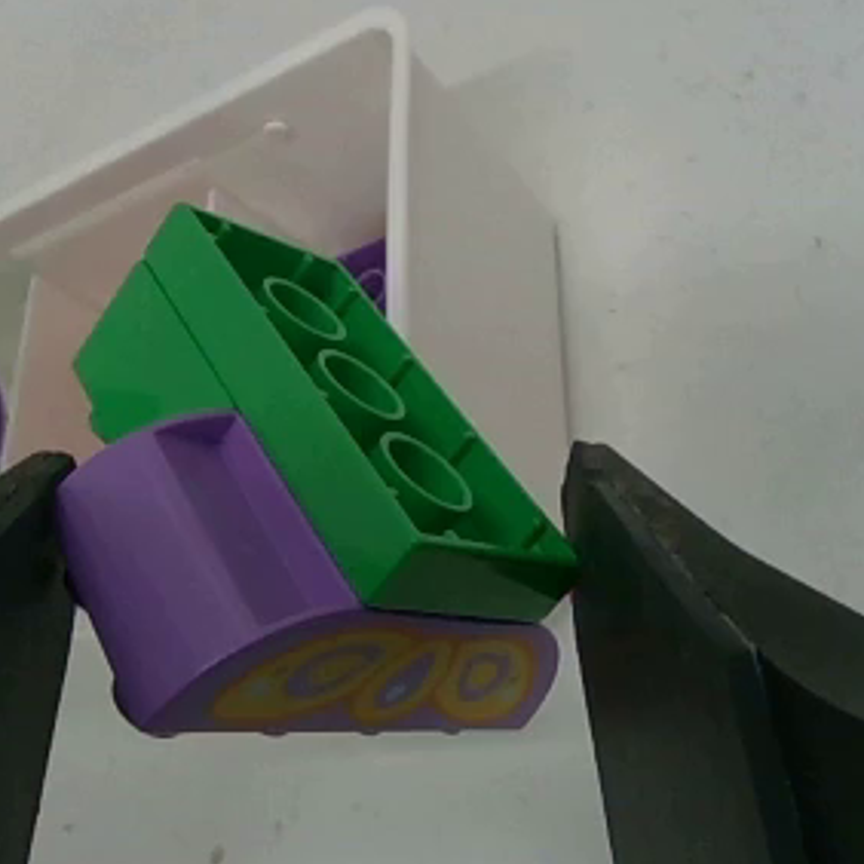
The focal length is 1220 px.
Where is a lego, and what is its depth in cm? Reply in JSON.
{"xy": [433, 531], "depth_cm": 13.1}
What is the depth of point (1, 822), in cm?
11.5
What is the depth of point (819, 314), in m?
0.30
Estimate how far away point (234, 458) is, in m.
0.13
